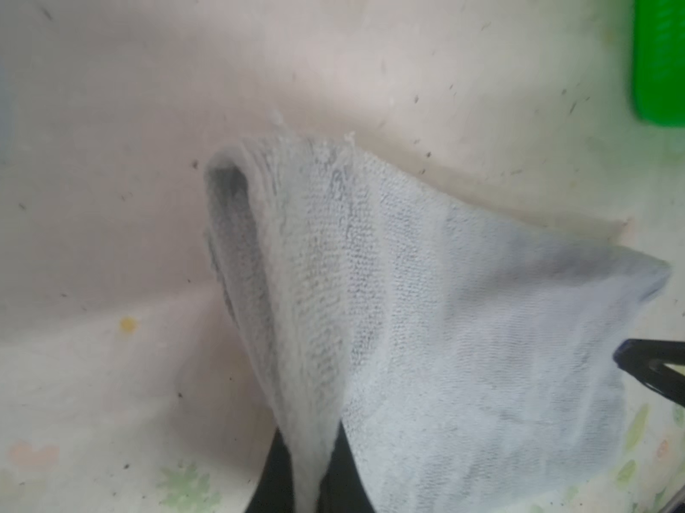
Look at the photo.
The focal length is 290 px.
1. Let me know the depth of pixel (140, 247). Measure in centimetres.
11.0 centimetres
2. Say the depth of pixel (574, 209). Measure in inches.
9.2 inches
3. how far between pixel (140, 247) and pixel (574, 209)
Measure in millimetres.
284 millimetres
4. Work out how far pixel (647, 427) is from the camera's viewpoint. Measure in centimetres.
34.3 centimetres
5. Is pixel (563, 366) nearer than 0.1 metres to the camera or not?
no
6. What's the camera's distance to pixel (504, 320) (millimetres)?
182 millimetres
